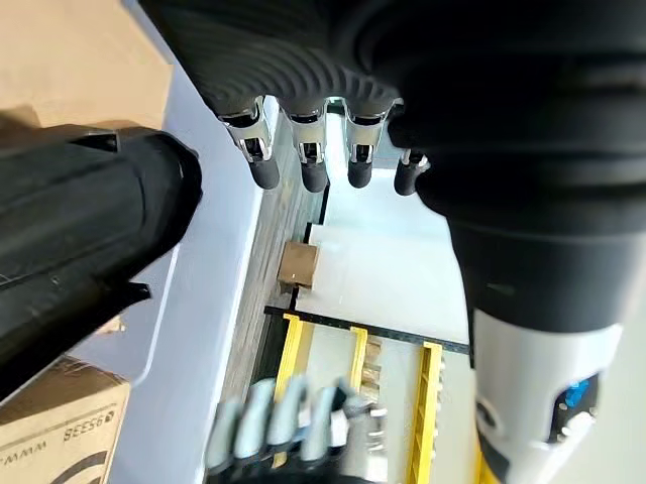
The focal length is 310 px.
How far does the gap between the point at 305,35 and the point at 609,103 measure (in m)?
0.05

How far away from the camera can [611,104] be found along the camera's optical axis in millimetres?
42

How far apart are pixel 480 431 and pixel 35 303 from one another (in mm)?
286

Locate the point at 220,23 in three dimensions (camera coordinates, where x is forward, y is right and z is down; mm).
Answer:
(64, -22, -48)

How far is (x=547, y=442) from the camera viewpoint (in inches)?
2.53

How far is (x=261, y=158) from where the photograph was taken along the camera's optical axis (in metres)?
0.15

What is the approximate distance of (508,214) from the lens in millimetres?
53

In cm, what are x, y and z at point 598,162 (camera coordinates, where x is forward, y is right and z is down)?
(4.6, 3.9, -1.4)

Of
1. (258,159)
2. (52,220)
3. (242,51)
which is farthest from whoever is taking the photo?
(52,220)

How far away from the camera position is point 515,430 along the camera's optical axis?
2.64 inches

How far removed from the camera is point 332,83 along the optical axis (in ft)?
0.25

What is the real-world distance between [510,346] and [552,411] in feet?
0.05

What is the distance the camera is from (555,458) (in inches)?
2.60

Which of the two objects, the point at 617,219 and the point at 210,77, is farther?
the point at 210,77

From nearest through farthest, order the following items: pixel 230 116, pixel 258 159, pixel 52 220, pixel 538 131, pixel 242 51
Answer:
pixel 538 131
pixel 242 51
pixel 230 116
pixel 258 159
pixel 52 220

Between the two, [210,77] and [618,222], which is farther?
[210,77]

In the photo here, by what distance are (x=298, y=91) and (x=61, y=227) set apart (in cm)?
25.1

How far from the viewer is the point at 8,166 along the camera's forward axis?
19.6 cm

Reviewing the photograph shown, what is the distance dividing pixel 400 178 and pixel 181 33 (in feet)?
0.40

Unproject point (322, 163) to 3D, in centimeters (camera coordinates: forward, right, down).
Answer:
(17.5, -0.4, -5.3)

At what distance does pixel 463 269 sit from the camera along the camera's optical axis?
0.219 ft

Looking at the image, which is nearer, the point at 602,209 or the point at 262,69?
the point at 602,209

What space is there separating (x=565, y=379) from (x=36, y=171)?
300 millimetres
